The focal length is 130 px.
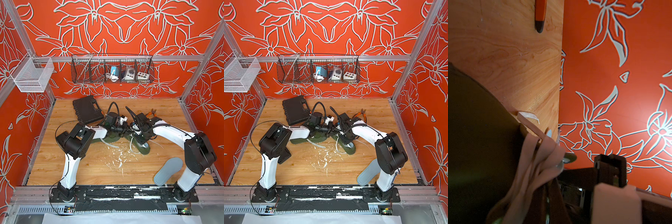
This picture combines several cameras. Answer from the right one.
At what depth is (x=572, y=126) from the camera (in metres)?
0.682

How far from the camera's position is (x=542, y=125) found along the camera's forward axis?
35.9 centimetres

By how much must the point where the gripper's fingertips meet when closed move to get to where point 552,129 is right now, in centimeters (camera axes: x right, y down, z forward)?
(-2.3, 1.7, 40.6)

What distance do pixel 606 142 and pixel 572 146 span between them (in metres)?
0.183

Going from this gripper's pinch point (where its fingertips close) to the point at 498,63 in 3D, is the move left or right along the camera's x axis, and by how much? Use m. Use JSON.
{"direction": "left", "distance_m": 0.065}

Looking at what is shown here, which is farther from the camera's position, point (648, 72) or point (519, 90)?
point (648, 72)

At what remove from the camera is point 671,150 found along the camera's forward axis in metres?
0.616

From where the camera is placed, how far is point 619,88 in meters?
0.558

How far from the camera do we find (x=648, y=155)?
0.649m

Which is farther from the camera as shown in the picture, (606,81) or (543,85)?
(606,81)

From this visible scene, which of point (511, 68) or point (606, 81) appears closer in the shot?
point (511, 68)

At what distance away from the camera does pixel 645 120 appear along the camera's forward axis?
586mm

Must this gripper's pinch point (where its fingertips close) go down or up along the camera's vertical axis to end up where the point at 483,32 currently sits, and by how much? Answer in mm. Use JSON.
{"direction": "up", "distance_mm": 123}

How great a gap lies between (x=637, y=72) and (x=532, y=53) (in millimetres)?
455

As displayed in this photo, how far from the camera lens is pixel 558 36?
40.0 centimetres

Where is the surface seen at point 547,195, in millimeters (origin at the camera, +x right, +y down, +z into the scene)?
(-8, 47, 77)

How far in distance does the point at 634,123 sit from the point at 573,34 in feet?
1.466

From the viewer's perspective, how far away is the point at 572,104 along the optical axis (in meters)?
0.632

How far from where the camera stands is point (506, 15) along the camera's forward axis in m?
0.147

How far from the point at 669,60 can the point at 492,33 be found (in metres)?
0.588

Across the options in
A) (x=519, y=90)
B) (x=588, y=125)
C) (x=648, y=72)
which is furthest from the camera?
(x=588, y=125)

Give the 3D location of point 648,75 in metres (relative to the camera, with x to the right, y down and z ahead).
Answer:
(0.335, -0.133, 0.516)

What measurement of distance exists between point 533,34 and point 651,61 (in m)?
0.470

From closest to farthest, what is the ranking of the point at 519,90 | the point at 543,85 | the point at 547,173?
the point at 547,173, the point at 519,90, the point at 543,85

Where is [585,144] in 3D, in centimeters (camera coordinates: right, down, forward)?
(13.6, 16.5, 70.7)

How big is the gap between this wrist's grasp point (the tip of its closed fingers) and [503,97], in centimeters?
11.6

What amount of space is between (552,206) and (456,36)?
133mm
